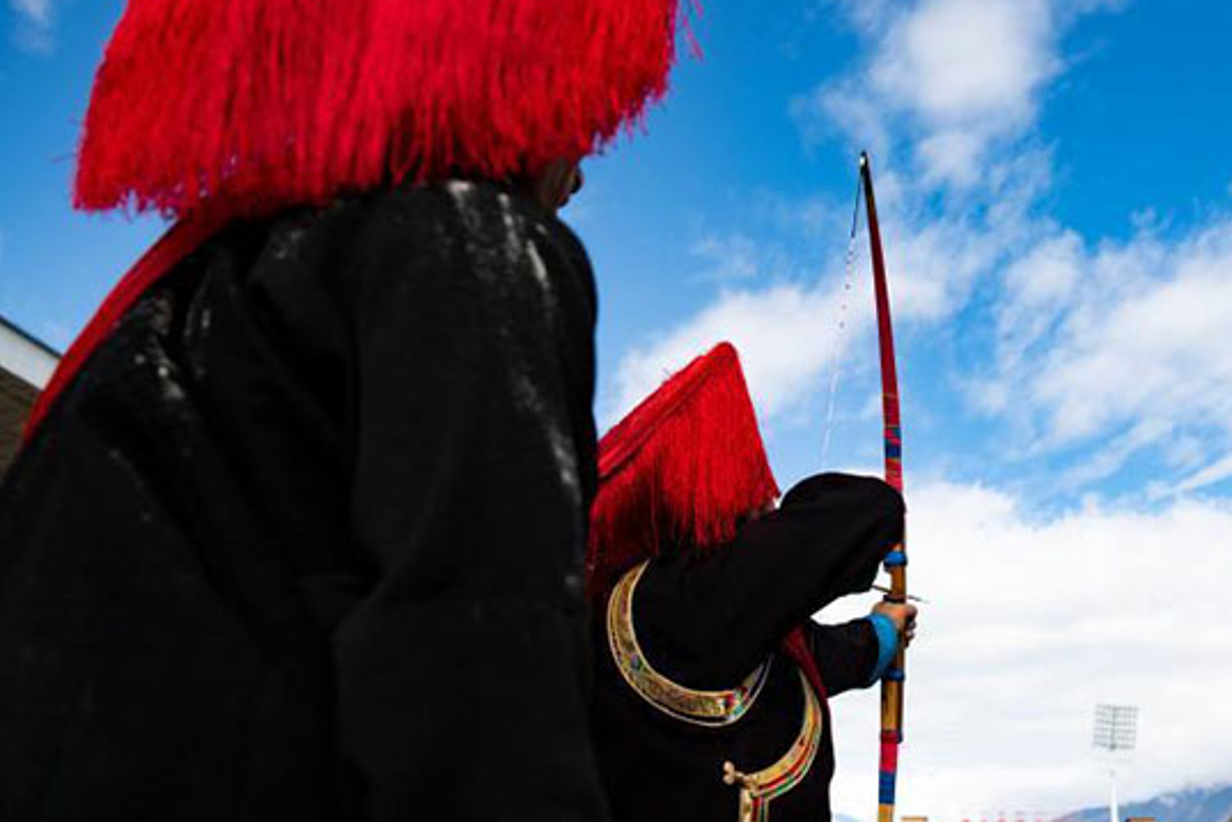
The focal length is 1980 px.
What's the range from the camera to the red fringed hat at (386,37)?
1.249 metres

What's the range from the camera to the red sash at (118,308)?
1.236 metres

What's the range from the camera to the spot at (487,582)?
1.097 metres

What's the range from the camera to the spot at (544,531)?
1.129 metres

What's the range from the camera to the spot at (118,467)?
1.130 metres

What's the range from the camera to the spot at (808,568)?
2.013 metres

